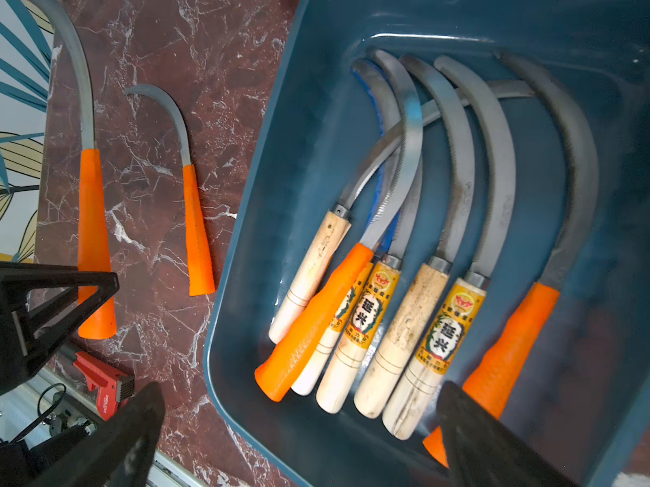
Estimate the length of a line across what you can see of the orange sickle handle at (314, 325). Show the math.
Physical size ~ 14.4 cm
Edges: (263, 391), (372, 251)
Size in pixels = sqrt((372 - 263)**2 + (391 - 251)**2) = 177 px
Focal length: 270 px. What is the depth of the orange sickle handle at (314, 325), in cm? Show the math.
Depth = focal length * physical size / size in pixels = 270 * 14.4 / 177 = 22.0 cm
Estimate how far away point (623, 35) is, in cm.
17.1
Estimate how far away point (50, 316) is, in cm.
21.0
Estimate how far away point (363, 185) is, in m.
0.240
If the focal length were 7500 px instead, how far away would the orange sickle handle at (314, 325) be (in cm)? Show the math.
Depth = focal length * physical size / size in pixels = 7500 * 14.4 / 177 = 610.2 cm
